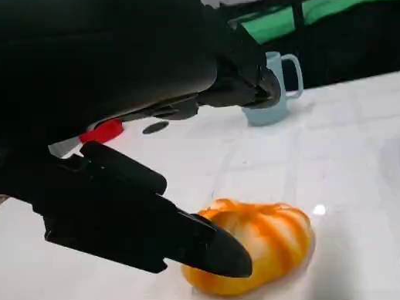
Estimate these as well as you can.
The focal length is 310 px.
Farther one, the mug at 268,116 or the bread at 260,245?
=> mug
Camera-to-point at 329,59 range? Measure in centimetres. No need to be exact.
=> 73
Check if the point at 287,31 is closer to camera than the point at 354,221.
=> no
